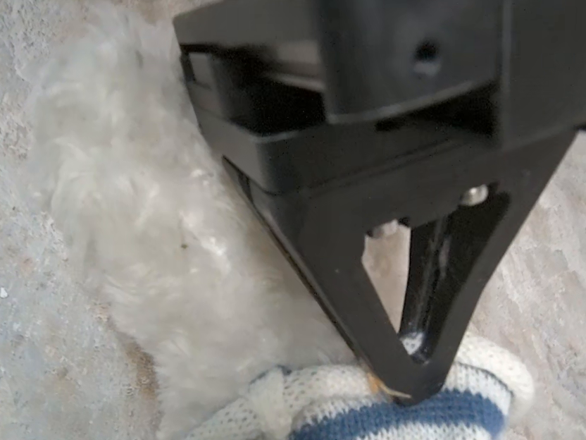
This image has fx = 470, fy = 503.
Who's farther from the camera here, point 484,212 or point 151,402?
Point 151,402
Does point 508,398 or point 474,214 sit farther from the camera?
Point 508,398
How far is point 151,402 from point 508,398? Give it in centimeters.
13.0 centimetres
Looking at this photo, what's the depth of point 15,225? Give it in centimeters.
18.0 centimetres
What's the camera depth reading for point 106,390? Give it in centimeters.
17.3 centimetres
